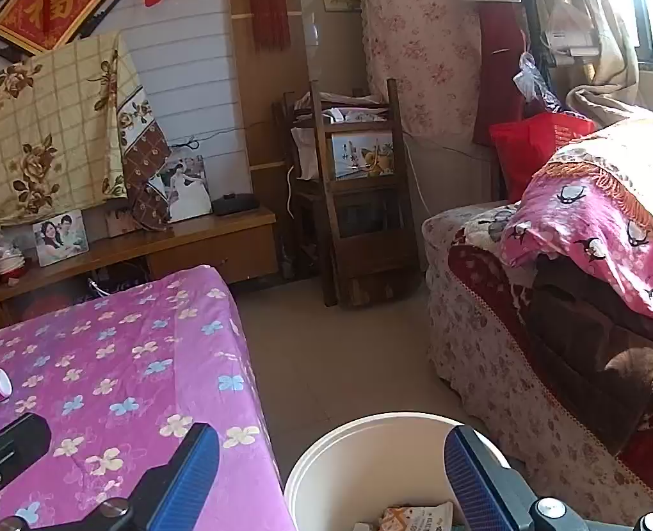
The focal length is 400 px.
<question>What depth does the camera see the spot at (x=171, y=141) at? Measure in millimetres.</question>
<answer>about 1667 mm</answer>
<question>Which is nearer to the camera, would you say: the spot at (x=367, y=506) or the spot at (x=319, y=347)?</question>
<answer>the spot at (x=367, y=506)</answer>
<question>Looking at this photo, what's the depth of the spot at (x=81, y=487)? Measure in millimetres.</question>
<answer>about 299 mm</answer>
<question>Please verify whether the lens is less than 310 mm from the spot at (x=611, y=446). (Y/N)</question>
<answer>N</answer>
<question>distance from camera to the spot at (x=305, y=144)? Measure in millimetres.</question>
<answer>about 1630 mm</answer>
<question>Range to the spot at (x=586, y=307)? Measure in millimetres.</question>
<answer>about 502 mm</answer>
